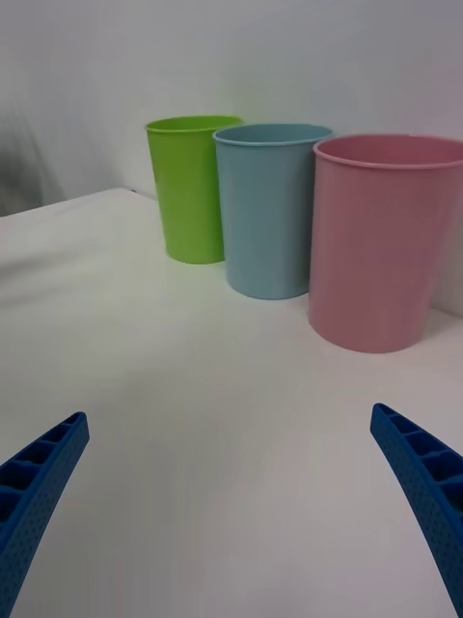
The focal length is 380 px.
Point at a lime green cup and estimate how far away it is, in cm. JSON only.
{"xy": [191, 187], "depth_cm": 59.7}
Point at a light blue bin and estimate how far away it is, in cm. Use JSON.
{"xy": [269, 208], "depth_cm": 48.9}
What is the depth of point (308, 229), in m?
0.51
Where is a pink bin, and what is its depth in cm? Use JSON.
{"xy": [386, 242], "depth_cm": 38.3}
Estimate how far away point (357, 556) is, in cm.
27.7
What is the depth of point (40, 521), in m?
0.10
